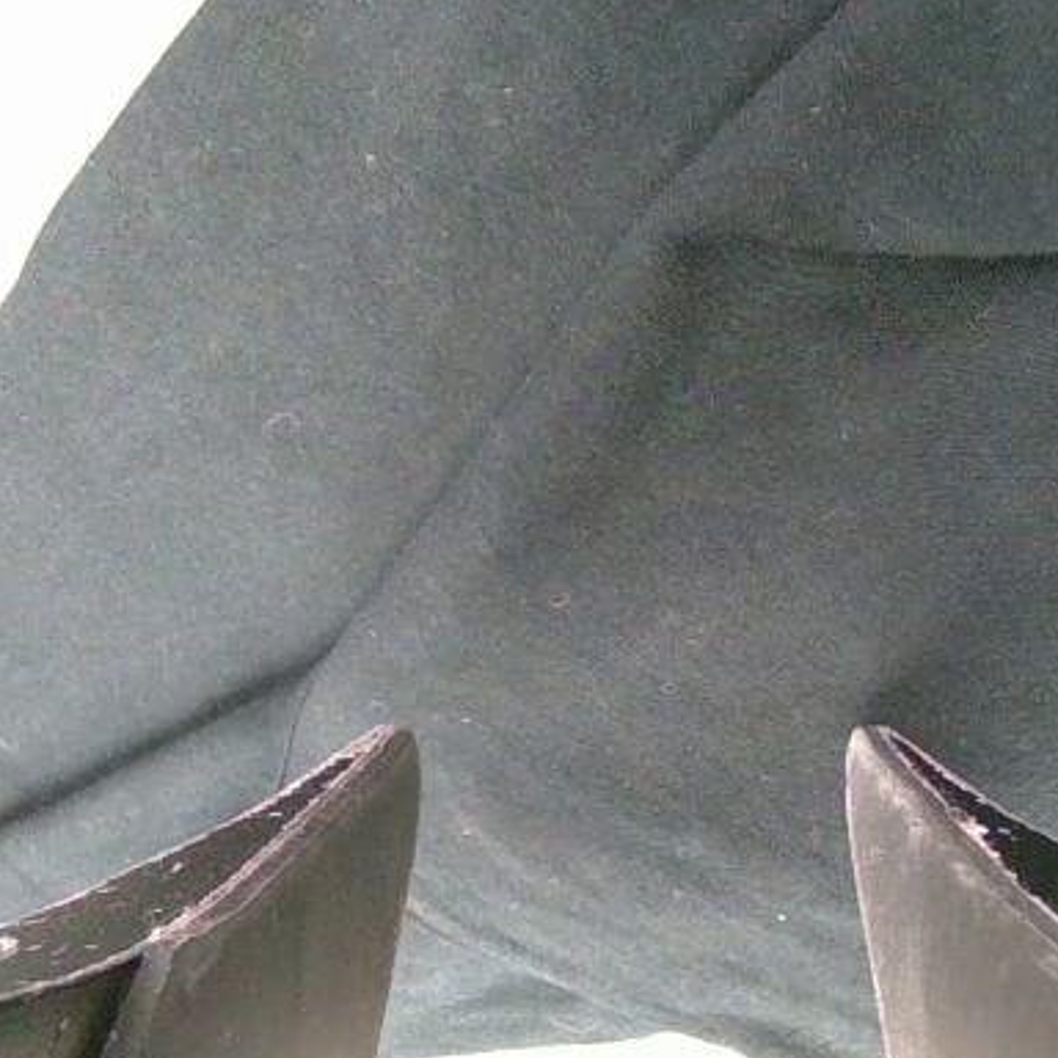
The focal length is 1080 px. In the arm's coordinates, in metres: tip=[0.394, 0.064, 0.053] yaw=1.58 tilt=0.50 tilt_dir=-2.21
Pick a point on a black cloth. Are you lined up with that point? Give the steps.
Black cloth: at (687, 398)
Spot straight below the gripper: (697, 649)
Gap right in the picture ≈ -0.004 m
Gap up in the picture ≈ 0.041 m
Picture right, in the arm's axes = (cos(yaw), sin(yaw)) = (cos(1.58), sin(1.58)) = (-0.009, 1.000)
Picture up, in the arm's axes = (-sin(yaw), cos(yaw)) = (-1.000, -0.009)
Move = gap right · picture right + gap up · picture up = -0.004 · (-0.009, 1.000) + 0.041 · (-1.000, -0.009) = (-0.041, -0.004) m
New position = tip + move = (0.394, 0.064) + (-0.041, -0.004) = (0.353, 0.060) m
Length of the move = √((-0.041)² + (-0.004)²) = 0.041 m
Lined up (within 0.02 m)? 0.041 ≥ 0.02, so no
